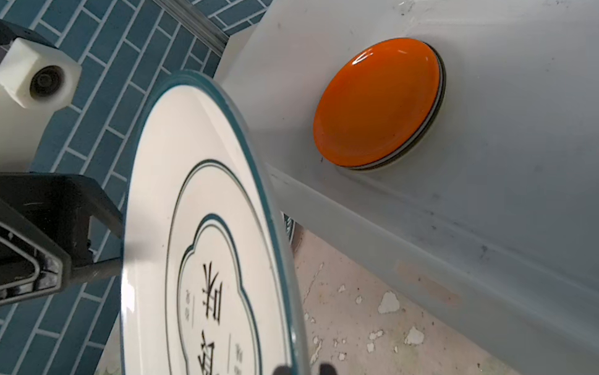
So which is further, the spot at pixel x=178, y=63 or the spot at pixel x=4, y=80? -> the spot at pixel x=178, y=63
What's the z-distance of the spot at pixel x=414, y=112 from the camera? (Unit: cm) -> approx. 40.0 cm
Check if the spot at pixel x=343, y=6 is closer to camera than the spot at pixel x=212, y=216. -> no
